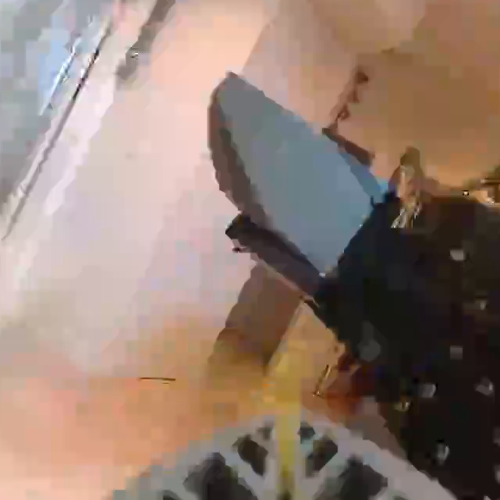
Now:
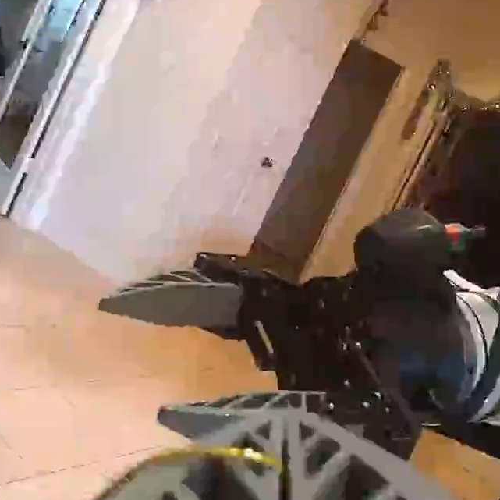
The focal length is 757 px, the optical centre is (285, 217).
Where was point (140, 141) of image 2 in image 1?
[113, 225]
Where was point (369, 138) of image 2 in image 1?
hidden
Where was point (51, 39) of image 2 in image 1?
[25, 126]
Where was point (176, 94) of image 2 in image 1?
[150, 179]
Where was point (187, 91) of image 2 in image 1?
[161, 176]
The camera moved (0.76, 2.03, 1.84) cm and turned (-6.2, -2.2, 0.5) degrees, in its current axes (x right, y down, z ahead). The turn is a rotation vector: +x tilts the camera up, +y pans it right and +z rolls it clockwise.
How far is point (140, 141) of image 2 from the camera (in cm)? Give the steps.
In image 1: (113, 225)
Lens distortion: small
Without the rotation = (113, 225) rotated by (6.2, 2.2, -0.5) degrees = (142, 144)
Disparity in y = 144 - 141 = 3 px, too small to triangulate
Estimated depth ≈ 399.0 cm
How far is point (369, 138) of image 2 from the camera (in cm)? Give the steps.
In image 1: hidden, so can't triangulate
Estimated depth ≈ 583.3 cm
